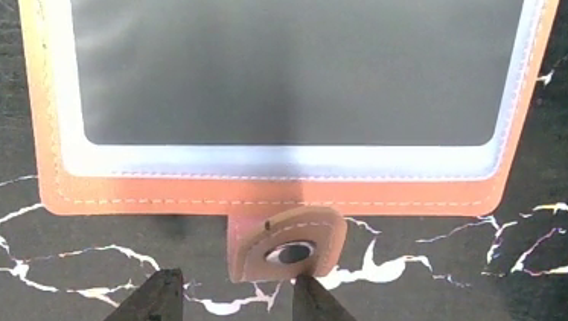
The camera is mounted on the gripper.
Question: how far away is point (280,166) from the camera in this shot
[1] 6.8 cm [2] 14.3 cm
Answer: 2

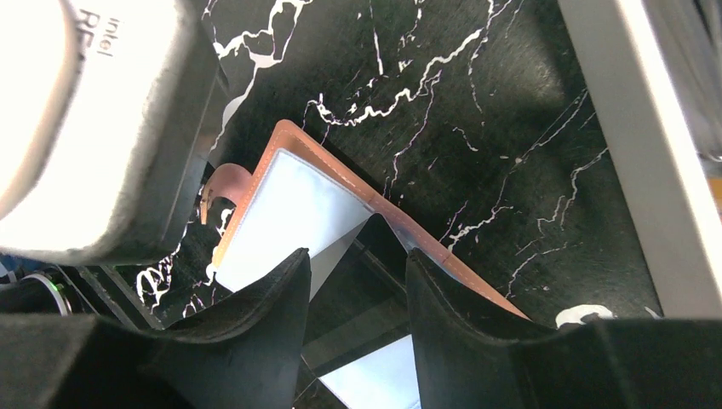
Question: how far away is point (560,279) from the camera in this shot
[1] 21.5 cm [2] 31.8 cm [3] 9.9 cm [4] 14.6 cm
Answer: 4

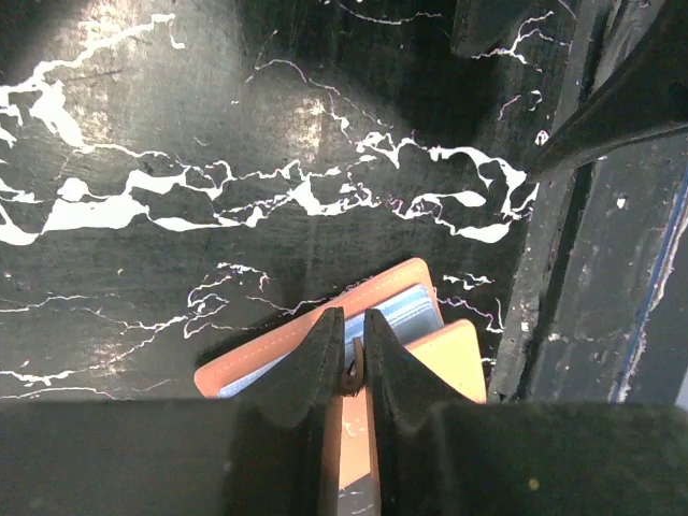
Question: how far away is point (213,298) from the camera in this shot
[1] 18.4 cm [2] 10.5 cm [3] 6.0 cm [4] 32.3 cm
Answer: 1

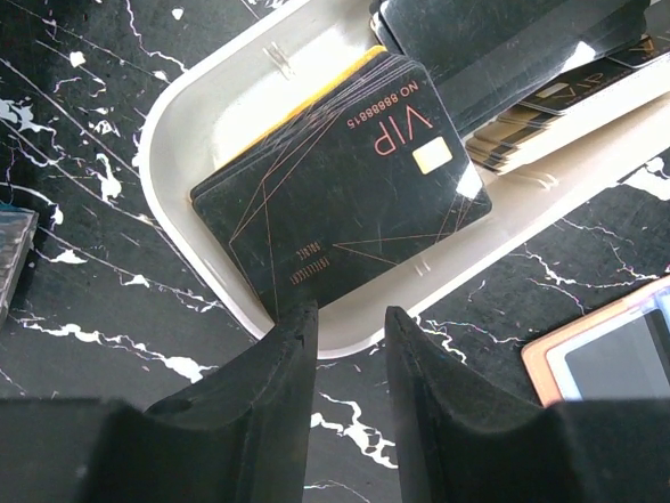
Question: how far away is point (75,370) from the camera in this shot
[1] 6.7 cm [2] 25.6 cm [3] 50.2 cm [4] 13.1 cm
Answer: 2

